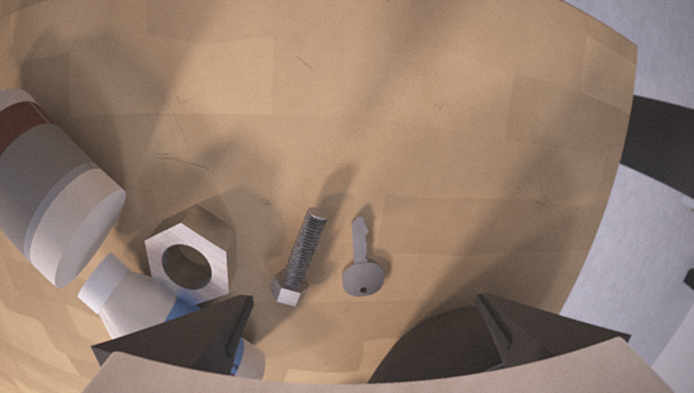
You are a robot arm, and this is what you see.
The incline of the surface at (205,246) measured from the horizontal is 0 deg.
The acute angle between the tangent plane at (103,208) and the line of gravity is 0 deg.
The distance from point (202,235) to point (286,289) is 4.5 centimeters.
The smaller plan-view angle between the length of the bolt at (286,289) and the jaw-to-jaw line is 69 deg.
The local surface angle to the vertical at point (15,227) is 85 deg.
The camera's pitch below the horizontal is 67 deg.
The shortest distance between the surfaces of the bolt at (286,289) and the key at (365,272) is 1.3 centimeters.
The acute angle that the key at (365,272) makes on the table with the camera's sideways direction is 87 deg.
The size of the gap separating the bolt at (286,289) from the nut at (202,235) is 1.8 centimeters.
